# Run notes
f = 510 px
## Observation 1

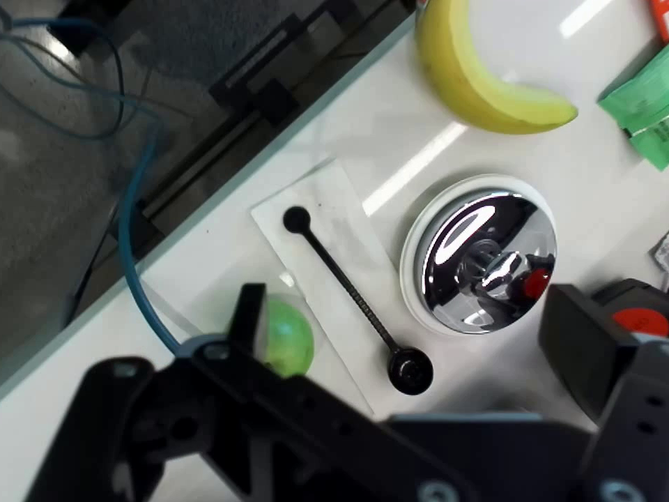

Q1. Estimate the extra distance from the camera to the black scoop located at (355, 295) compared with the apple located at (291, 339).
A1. It's 5.7 cm farther away.

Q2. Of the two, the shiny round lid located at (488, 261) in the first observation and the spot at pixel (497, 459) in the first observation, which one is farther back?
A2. The shiny round lid located at (488, 261) in the first observation is more distant.

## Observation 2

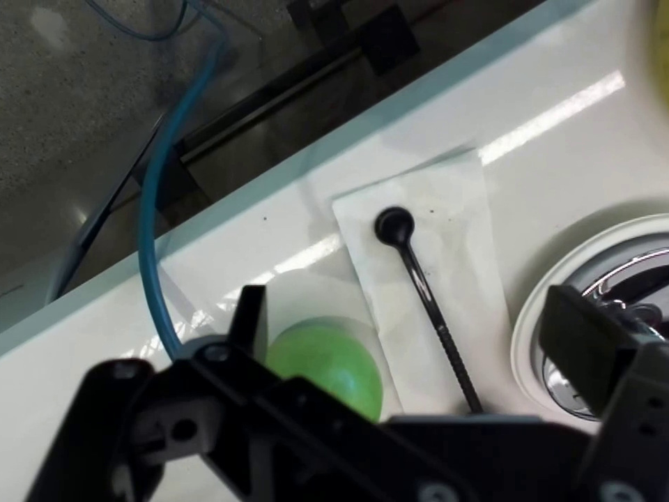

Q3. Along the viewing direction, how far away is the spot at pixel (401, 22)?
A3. Roughly 33.9 cm from the viewpoint.

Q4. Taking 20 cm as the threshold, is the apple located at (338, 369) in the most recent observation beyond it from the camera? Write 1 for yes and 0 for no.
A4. 1

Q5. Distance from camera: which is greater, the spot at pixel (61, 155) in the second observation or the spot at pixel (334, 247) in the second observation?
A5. The spot at pixel (61, 155) in the second observation is deeper.

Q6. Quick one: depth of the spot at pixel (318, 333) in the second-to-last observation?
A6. It's 44.2 cm away.

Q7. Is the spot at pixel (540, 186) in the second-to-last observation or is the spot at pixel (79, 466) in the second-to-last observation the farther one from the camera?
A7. It would be the spot at pixel (540, 186) in the second-to-last observation.

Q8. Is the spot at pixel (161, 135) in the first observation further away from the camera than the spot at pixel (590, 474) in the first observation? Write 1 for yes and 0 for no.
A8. 1

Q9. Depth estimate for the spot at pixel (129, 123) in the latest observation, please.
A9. 105.5 cm or so.

